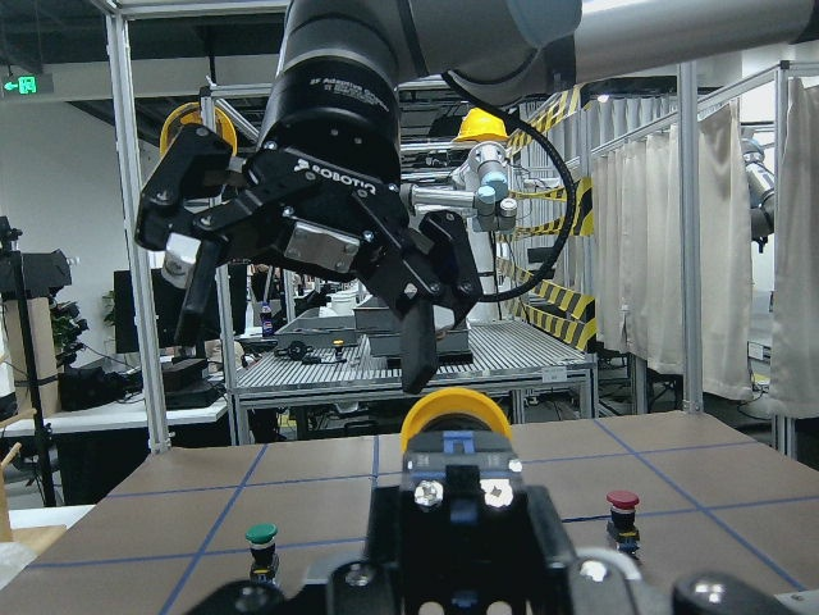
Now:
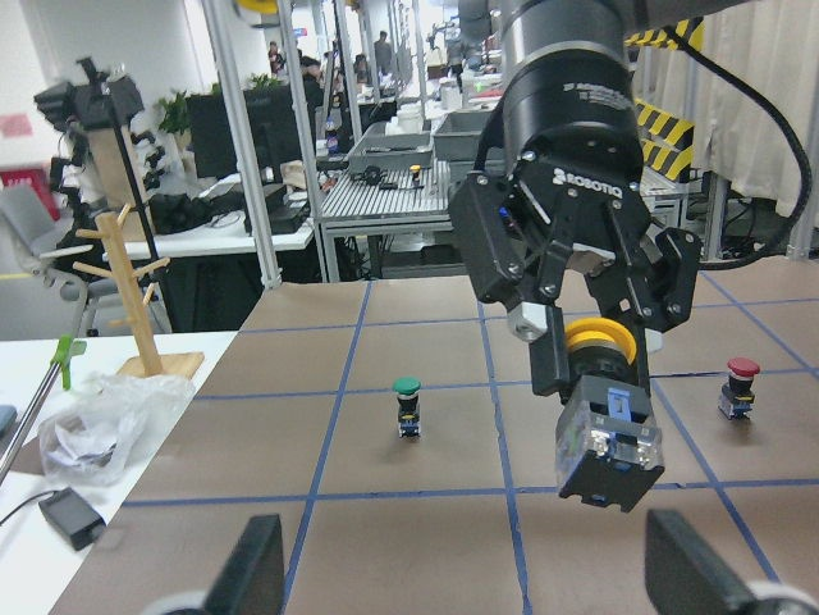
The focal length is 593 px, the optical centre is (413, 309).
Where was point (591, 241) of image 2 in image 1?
moved
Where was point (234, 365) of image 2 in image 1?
[88, 530]
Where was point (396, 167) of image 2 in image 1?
[322, 344]
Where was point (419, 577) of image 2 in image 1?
out of view
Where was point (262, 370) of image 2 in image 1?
[118, 534]
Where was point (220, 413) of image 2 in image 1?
[52, 580]
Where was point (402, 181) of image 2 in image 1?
[326, 356]
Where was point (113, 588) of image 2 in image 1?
out of view
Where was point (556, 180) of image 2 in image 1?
moved
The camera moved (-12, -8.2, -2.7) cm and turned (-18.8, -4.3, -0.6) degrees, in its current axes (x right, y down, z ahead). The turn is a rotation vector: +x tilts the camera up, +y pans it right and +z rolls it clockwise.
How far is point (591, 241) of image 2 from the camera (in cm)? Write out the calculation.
In image 1: it moved, so can't triangulate
Depth ~ 31.5 cm
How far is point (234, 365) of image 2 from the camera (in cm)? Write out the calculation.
In image 1: (88, 530)
Lens distortion: small
With the camera's turn undone = (88, 530) rotated by (18.8, 4.3, 0.6) degrees = (160, 319)
Parallax in x = 160 - 234 = -74 px
Pixels from centre = 160 - 413 = -253 px
Depth = (focal length * move right - pixels from centre * move ahead) / parallax = (593 * (-12) - (-253) * (-2.7)) / (-74) = (-7116 - 683.1) / (-74) = -7799.1 / (-74) = 105.4 cm
